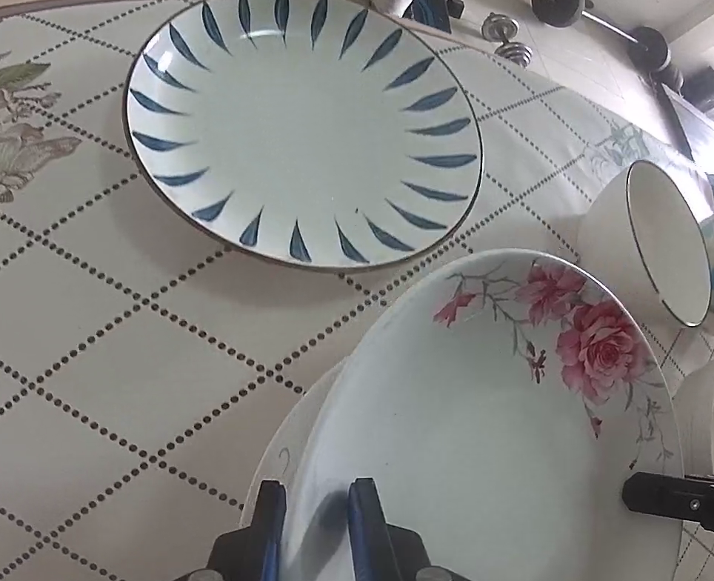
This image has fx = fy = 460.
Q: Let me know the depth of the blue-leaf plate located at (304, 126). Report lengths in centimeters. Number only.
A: 22.9
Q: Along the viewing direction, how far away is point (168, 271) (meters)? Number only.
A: 0.186
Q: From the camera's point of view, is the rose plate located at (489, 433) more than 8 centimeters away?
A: yes
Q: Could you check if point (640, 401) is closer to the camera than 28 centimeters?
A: yes
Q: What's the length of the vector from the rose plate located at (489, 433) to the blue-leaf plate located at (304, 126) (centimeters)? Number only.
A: 17.4
